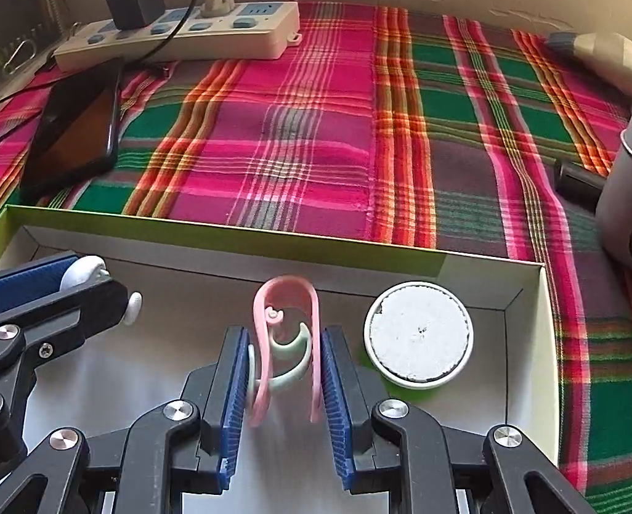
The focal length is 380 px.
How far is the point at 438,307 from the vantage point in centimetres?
11.0

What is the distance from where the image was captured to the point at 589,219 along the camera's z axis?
0.546 ft

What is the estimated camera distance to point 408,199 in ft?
0.59

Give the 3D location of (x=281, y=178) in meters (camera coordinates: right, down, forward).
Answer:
(-0.017, -0.039, 0.188)

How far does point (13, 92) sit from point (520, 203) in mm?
487

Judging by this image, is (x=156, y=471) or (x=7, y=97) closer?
(x=156, y=471)

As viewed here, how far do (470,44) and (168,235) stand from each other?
11.97 inches

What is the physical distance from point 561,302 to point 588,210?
66 mm

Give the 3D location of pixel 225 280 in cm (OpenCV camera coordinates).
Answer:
(-3.7, 1.0, 15.4)

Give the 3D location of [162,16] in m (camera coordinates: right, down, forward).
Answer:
(-0.143, -0.231, 0.288)

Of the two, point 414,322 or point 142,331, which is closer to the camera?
point 414,322

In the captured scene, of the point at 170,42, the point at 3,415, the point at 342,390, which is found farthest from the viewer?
the point at 170,42

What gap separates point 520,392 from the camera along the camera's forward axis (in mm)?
114

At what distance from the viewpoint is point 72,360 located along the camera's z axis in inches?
5.29

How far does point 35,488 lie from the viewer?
0.05 metres

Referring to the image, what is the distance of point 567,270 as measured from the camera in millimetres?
153

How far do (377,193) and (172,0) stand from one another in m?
0.40

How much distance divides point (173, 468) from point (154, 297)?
0.325 feet

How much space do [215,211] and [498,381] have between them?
14.6 centimetres

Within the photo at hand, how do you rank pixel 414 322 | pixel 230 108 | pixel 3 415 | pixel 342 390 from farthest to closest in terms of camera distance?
1. pixel 230 108
2. pixel 414 322
3. pixel 342 390
4. pixel 3 415

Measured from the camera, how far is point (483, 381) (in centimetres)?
12.7

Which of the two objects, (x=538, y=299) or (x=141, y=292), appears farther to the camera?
(x=141, y=292)

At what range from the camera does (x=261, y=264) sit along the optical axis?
0.464 ft
